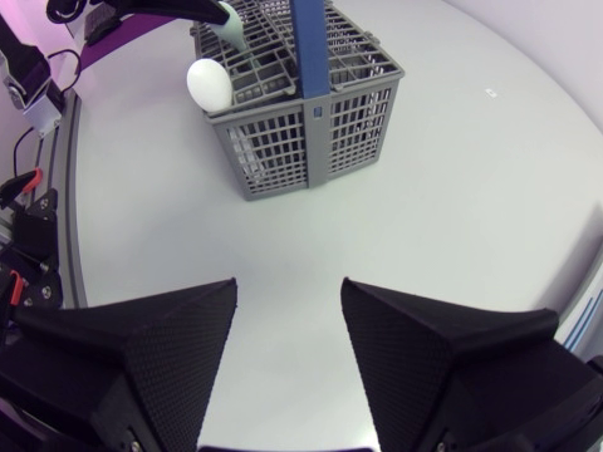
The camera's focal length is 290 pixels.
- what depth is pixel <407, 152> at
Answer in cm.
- about 29.6 cm
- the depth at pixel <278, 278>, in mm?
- about 248 mm
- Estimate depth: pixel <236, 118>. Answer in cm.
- about 17.1 cm
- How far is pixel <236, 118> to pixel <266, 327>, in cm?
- about 16.6 cm
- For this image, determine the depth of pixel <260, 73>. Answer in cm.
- about 18.6 cm
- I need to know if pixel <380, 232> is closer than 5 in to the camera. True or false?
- false
